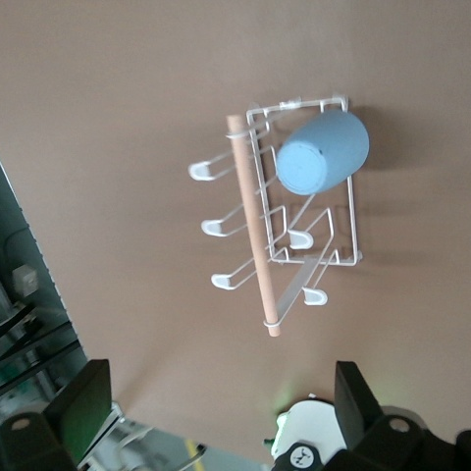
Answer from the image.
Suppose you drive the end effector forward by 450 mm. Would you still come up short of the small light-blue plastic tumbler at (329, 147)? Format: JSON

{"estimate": false}

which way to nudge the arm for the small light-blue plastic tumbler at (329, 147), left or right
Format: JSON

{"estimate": "right"}

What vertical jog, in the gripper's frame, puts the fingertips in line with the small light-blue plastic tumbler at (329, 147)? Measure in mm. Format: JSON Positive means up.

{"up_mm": 129}

